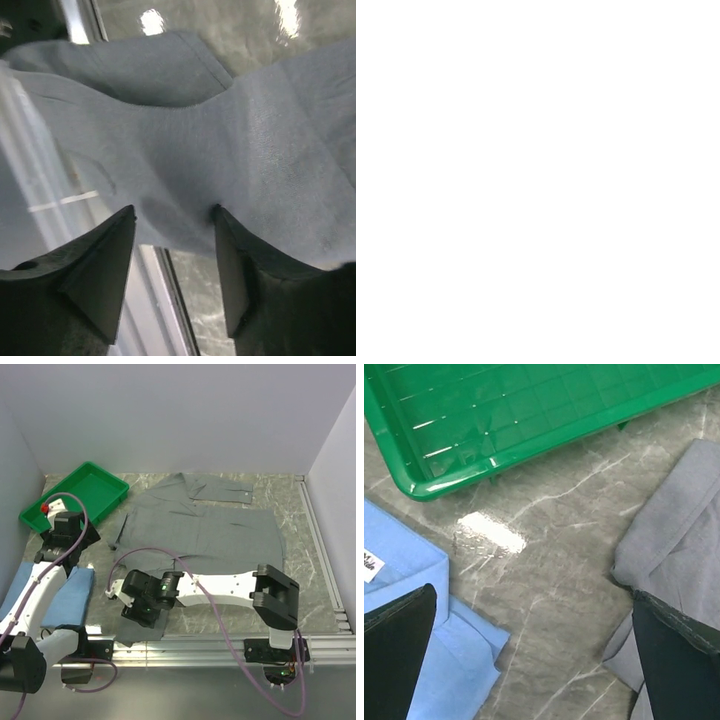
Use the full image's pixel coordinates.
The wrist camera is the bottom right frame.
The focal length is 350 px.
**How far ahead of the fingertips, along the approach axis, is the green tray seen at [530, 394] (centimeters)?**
22.0

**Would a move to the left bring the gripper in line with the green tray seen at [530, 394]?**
yes

